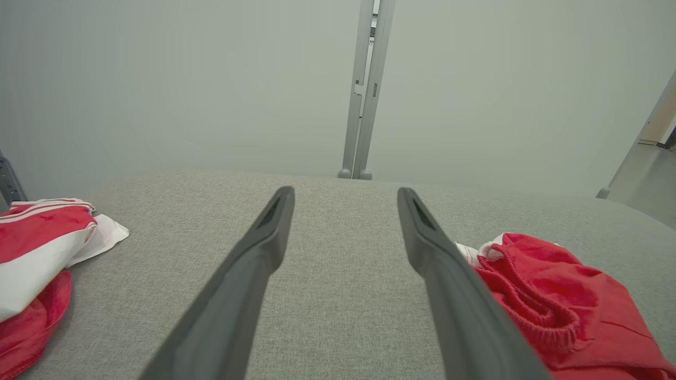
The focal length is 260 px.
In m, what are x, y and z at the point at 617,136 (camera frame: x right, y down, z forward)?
(0.967, -0.153, 0.844)

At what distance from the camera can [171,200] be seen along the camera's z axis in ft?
1.158

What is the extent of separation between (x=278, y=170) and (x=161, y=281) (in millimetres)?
572

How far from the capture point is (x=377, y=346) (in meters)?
0.206

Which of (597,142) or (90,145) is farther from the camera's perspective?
(597,142)

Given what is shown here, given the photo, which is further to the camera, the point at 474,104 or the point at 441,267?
the point at 474,104

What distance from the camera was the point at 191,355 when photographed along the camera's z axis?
5.0cm

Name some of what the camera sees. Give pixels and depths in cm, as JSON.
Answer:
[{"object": "garment", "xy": [560, 311], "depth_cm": 18.2}]

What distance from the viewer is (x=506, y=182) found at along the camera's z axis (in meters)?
0.885

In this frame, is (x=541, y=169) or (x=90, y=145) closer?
(x=90, y=145)

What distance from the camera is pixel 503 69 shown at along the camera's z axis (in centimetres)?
70.6

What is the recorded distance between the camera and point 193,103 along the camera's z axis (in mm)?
681

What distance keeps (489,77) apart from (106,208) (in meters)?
0.890

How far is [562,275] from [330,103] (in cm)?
61.7

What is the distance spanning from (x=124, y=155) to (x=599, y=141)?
1.514 metres

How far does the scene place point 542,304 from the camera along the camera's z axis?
194 millimetres

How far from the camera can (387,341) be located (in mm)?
209

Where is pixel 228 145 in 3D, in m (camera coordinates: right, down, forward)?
(-0.312, -0.104, 0.744)
